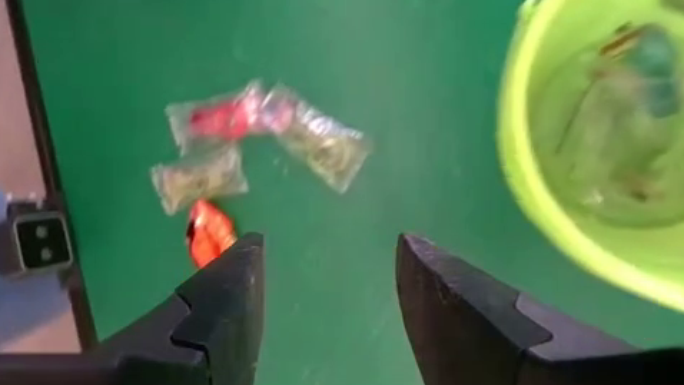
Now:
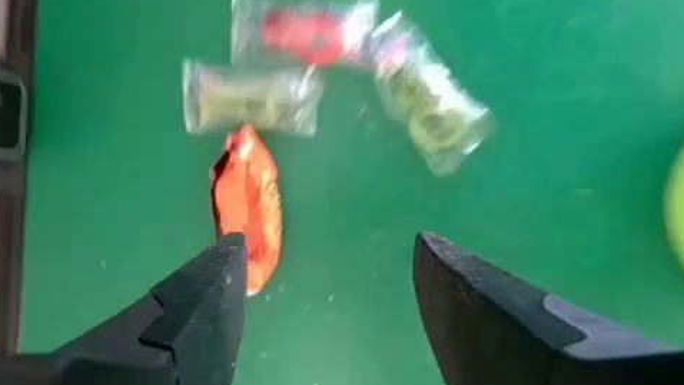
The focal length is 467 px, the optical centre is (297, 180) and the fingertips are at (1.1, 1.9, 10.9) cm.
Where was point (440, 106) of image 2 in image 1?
[325, 141]
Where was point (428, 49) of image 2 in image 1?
[304, 103]
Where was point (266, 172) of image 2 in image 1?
[222, 227]
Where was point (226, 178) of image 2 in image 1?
[196, 240]
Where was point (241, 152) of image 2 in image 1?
[199, 219]
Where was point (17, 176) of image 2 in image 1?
[77, 276]
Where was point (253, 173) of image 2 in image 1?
[212, 232]
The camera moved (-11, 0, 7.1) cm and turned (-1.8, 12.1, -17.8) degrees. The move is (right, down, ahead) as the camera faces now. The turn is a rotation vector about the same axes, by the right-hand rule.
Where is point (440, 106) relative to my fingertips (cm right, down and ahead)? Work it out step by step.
Same point in image 1: (325, 141)
Lens distortion: small
Corrected for the turn = (325, 141) rotated by (1.8, -12.1, 17.8) degrees = (240, 121)
Parallax in x = 240 − 440 = -200 px
Pixels from centre = 240 − 297 = -57 px
Depth = (focal length × move right − pixels from centre × move ahead) ÷ parallax = (467 × (-11) − (-57) × 7.1) ÷ (-200) = (-5137 − (-404.7)) ÷ (-200) = -4732.3 ÷ (-200) = 23.7 cm
Right of the camera = (x − centre x) × depth ÷ focal length = (440 − 297) × 23.7 ÷ 467 = 7.3 cm
Down from the camera = (y − centre y) × depth ÷ focal length = (106 − 180) × 23.7 ÷ 467 = -3.8 cm
Offset = (right, down, depth) − fingertips = (7.3, -3.8, 23.7) − (1.1, 1.9, 10.9) = (6.2, -5.7, 12.8) cm
Between the fingers? no
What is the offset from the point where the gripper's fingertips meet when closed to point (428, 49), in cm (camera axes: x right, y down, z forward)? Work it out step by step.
Same point in image 1: (304, 103)
Lens distortion: small
Corrected for the turn = (304, 103) rotated by (1.8, -12.1, 17.8) degrees = (232, 77)
Parallax in x = 232 − 428 = -196 px
Pixels from centre = 232 − 297 = -65 px
Depth = (focal length × move right − pixels from centre × move ahead) ÷ parallax = (467 × (-11) − (-65) × 7.1) ÷ (-196) = (-5137 − (-461.5)) ÷ (-196) = -4675.5 ÷ (-196) = 23.9 cm
Right of the camera = (x − centre x) × depth ÷ focal length = (428 − 297) × 23.9 ÷ 467 = 6.7 cm
Down from the camera = (y − centre y) × depth ÷ focal length = (49 − 180) × 23.9 ÷ 467 = -6.7 cm
Offset = (right, down, depth) − fingertips = (6.7, -6.7, 23.9) − (1.1, 1.9, 10.9) = (5.6, -8.6, 13.0) cm
Between the fingers? no
